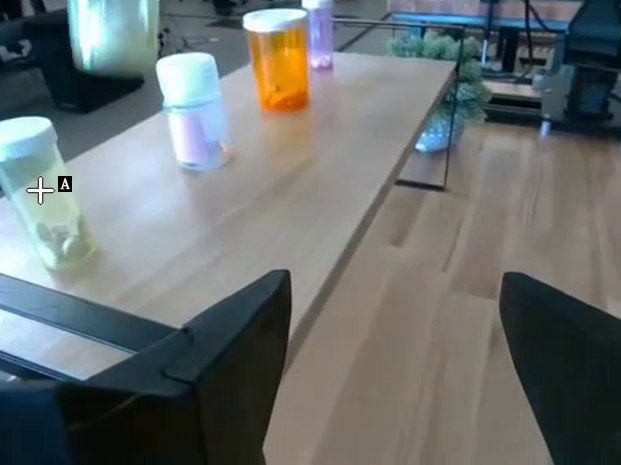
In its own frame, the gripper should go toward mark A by 142 mm to the left and 2 mm up.
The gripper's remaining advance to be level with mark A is 80 mm.
